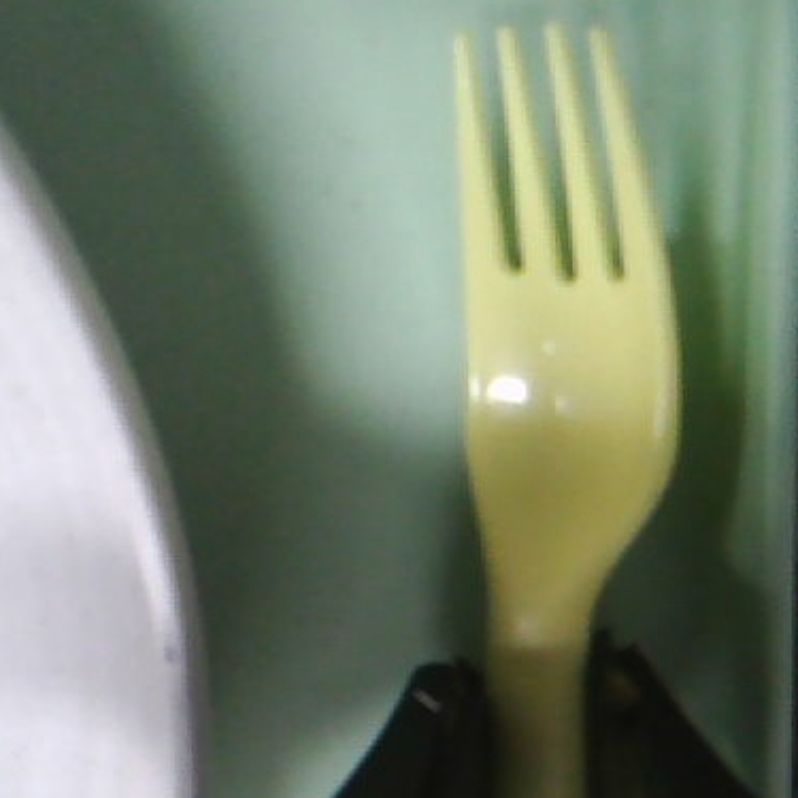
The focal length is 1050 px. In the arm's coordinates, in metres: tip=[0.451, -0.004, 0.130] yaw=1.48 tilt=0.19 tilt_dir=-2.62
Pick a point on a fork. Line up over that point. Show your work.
Fork: at (571, 418)
Going straight down, the gripper lands at: (541, 743)
Error right in the picture: about 0.005 m
Error up in the picture: about 0.038 m
Picture right, in the arm's axes = (cos(yaw), sin(yaw)) = (cos(1.48), sin(1.48)) = (0.091, 0.996)
Picture up, in the arm's axes = (-sin(yaw), cos(yaw)) = (-0.996, 0.091)
Move = error right * picture right + error up * picture up = 0.005 * (0.091, 0.996) + 0.038 * (-0.996, 0.091) = (-0.037, 0.008) m
Goal = tip + move = (0.451, -0.004) + (-0.037, 0.008) = (0.414, 0.004) m
Distance to move = sqrt((-0.037)^2 + 0.008^2) = 0.038 m
Lined up already (within 0.02 m)? 0.038 >= 0.02, so no
